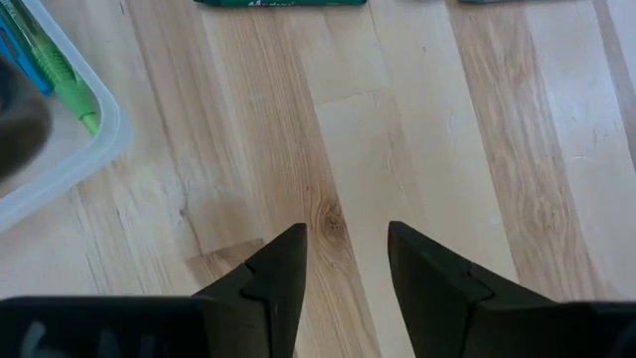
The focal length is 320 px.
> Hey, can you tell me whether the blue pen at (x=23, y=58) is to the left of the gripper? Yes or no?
Yes.
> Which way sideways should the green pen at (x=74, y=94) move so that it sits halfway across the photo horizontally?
right
